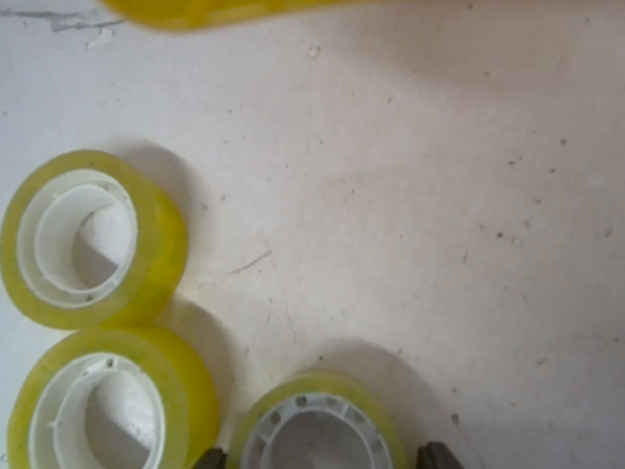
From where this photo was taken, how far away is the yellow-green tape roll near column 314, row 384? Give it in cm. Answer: 9 cm
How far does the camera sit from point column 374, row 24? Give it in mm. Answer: 124 mm
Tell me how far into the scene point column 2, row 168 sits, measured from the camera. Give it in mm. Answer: 130 mm
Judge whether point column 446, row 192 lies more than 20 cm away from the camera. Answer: No
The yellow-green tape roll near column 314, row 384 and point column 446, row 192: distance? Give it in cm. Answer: 6 cm
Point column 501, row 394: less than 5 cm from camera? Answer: No
